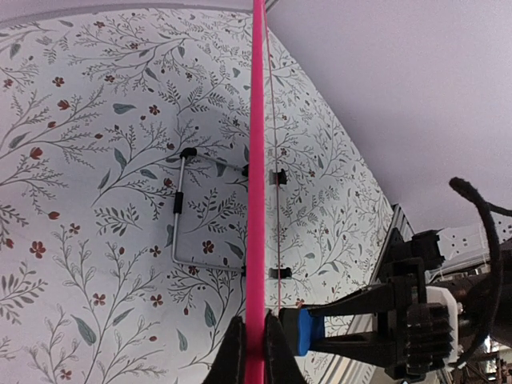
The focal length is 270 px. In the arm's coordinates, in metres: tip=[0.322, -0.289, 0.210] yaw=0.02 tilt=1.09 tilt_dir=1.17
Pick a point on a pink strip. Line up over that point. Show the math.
Pink strip: pixel (254, 312)
Spot straight below the gripper: (131, 316)
Error right in the picture ≈ -0.010 m (as if seen from straight overhead; perspective puts the point's pixel right of the landing spot)
Error up in the picture ≈ 0.005 m
Picture right, in the arm's axes = (cos(yaw), sin(yaw)) = (cos(0.02), sin(0.02)) = (1.000, 0.020)
Picture up, in the arm's axes = (-sin(yaw), cos(yaw)) = (-0.020, 1.000)
Move = error right × picture right + error up × picture up = -0.010 × (1.000, 0.020) + 0.005 × (-0.020, 1.000) = (-0.010, 0.005) m
New position = tip + move = (0.322, -0.289) + (-0.010, 0.005) = (0.312, -0.284) m
Distance to move = √((-0.010)² + 0.005²) = 0.011 m
Lined up already (within 0.02 m)? 0.011 < 0.02, so yes
